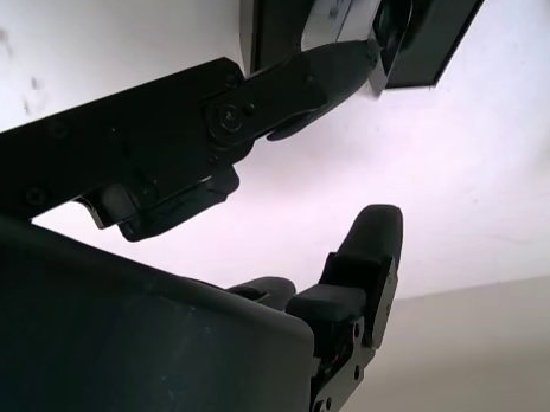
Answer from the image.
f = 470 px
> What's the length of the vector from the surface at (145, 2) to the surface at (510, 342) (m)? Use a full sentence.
The actual distance between the surface at (145, 2) and the surface at (510, 342) is close to 0.848 m.
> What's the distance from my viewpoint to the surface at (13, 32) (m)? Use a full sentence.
Along the camera's viewing axis, the surface at (13, 32) is 0.200 m out.
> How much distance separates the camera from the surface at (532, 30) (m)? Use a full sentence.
Looking through the camera, the surface at (532, 30) is about 0.244 m away.
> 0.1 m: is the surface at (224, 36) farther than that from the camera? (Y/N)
Y
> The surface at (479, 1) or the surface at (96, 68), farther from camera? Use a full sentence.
Depth comparison of the surface at (479, 1) and the surface at (96, 68): the farther is the surface at (96, 68).
